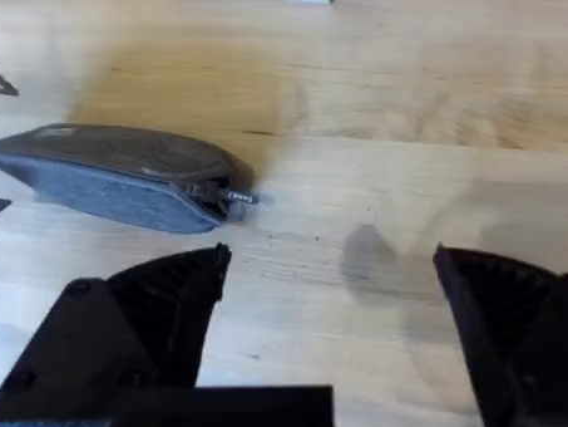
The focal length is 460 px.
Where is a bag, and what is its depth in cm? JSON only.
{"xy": [109, 176], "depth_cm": 37.6}
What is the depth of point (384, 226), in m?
0.407
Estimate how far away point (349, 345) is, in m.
0.413
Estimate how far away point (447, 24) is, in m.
0.401
